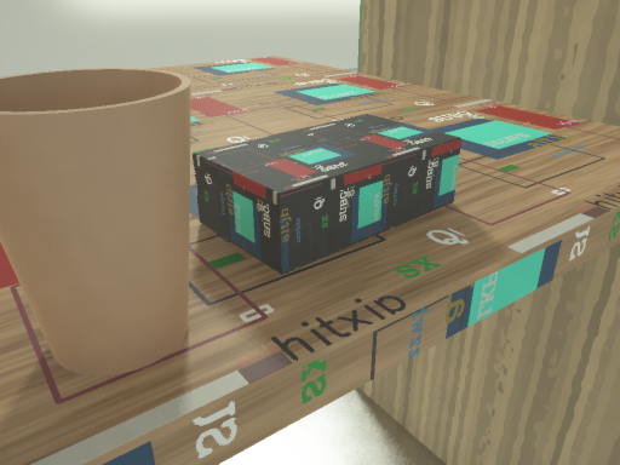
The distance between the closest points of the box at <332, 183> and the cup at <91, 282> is 4 centimetres.
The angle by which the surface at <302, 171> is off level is 0°.
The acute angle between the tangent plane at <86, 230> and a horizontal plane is 84°.
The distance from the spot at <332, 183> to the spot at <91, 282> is 12 centimetres.
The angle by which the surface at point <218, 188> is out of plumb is 0°.
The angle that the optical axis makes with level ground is 26°.
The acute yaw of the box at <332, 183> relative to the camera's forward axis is 50°.
